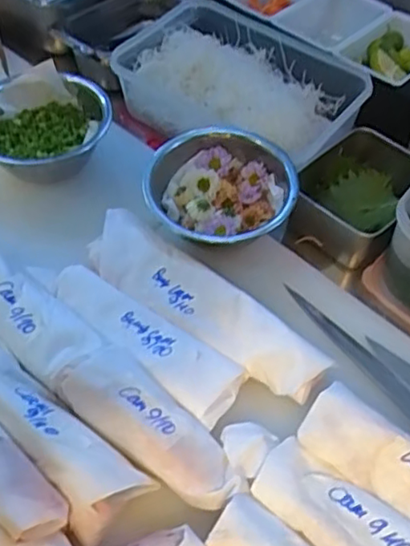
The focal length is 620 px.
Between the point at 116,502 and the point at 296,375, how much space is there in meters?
0.16

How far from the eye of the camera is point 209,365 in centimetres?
48.3

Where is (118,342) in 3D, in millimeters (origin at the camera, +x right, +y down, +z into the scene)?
(-68, 55, 485)

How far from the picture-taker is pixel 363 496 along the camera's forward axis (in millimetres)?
416

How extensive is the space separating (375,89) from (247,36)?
0.553 feet

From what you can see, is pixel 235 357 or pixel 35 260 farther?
pixel 35 260

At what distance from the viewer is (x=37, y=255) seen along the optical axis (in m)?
0.55

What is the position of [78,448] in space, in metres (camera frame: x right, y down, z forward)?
(-0.085, 0.118, 0.414)

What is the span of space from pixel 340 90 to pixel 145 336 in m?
0.37

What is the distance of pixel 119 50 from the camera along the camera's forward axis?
675mm

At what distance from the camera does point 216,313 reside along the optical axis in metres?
0.51

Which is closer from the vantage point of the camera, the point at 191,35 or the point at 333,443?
the point at 333,443

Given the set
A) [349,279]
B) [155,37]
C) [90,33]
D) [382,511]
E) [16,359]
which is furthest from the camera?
[90,33]

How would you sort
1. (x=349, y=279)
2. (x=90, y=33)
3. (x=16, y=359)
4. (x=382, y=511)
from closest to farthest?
(x=382, y=511), (x=16, y=359), (x=349, y=279), (x=90, y=33)

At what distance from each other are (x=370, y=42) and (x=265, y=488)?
1.841ft

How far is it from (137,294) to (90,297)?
40mm

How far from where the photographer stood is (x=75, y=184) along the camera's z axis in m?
0.61

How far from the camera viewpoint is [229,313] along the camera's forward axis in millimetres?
509

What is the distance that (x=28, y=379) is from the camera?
0.46 metres

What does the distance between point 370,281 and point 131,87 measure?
1.110 ft

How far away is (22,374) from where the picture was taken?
0.46 metres

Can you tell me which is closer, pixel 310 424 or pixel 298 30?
pixel 310 424

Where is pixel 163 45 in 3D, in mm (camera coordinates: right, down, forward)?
(-48, -262, 711)
